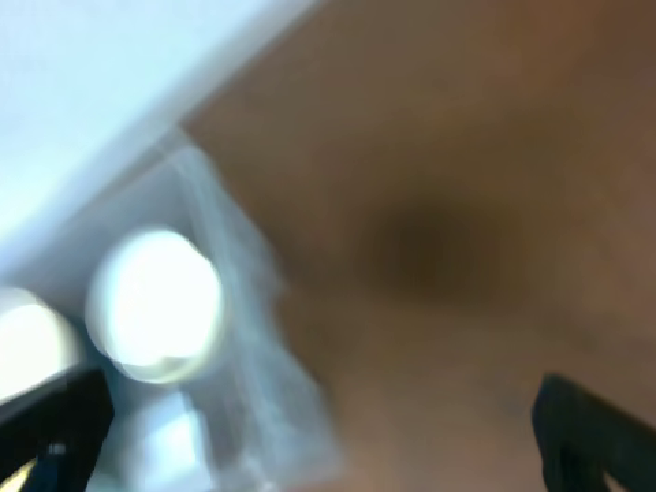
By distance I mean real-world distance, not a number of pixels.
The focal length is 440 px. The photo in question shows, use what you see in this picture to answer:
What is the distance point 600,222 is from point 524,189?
62mm

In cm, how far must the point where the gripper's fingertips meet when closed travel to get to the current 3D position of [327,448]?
28.8

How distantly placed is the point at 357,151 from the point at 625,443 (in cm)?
42.0

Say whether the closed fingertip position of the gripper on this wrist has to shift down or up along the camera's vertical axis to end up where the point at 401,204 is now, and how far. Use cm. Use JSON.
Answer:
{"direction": "up", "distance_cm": 7.4}

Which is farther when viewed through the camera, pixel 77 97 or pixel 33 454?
pixel 77 97

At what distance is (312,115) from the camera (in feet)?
1.70

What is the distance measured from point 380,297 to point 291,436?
0.14 m

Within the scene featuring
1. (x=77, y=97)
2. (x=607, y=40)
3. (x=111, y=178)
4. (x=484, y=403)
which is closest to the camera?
(x=484, y=403)

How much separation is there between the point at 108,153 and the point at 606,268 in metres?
0.58

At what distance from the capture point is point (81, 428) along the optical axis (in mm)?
84

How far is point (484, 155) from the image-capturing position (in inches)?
15.87

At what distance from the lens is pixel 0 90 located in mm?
472

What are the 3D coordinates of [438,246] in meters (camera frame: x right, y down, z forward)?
(0.095, 0.001, 0.386)

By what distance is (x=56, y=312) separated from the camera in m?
0.41

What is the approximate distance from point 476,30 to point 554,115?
14.3cm

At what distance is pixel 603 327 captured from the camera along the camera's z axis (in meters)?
0.31

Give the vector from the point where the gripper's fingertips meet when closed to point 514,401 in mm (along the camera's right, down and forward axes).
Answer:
(134, 75, 219)

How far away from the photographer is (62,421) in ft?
0.26

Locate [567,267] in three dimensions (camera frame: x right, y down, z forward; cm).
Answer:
(17.9, 1.6, 33.5)

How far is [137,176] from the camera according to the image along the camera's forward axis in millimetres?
624

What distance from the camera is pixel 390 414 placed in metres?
0.34

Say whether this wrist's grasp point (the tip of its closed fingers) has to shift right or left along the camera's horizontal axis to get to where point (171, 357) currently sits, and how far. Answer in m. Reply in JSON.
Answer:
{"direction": "left", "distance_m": 0.140}

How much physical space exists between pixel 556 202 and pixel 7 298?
19.85 inches

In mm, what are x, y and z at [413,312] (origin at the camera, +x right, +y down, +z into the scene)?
(71, 55, 371)

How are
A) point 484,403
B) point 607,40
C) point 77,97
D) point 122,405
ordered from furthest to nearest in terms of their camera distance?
point 77,97 > point 122,405 > point 607,40 > point 484,403

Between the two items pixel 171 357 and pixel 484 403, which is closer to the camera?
pixel 484 403
